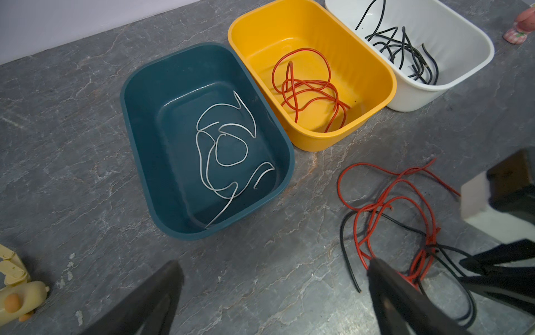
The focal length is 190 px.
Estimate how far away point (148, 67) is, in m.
0.265
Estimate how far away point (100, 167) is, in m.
0.282
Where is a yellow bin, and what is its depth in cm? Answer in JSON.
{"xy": [287, 26], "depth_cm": 34.7}
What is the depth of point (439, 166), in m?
0.274
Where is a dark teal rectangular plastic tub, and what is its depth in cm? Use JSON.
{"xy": [192, 79], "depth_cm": 30.8}
